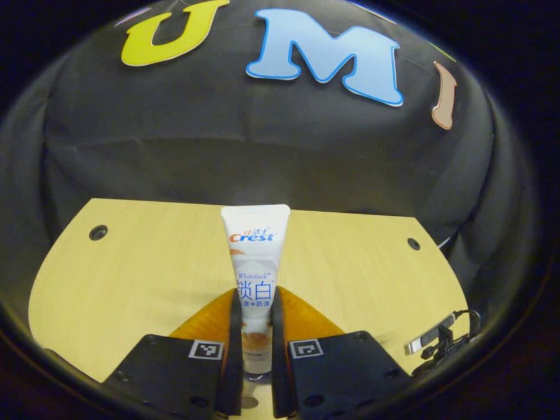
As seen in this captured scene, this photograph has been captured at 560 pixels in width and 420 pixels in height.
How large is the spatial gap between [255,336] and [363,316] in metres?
0.254

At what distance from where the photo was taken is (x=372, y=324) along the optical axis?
250mm

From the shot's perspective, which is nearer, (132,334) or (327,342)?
(327,342)

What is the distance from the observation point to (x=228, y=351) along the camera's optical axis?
0.063 m

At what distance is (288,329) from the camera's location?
3.45 inches

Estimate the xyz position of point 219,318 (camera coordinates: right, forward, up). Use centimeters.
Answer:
(-3.6, 9.5, -7.9)

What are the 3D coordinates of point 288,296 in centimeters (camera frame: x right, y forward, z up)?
(0.8, 12.9, -7.5)

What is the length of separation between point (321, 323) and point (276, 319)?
0.028 metres

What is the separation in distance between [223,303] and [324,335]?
0.077 m

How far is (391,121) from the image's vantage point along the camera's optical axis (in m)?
0.352

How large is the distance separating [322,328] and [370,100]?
471mm

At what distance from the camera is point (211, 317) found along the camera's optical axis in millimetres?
96

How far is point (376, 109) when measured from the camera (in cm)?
33.6

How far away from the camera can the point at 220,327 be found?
0.085 metres

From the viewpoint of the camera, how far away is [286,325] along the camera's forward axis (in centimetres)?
9.2

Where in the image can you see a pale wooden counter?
[144,274]
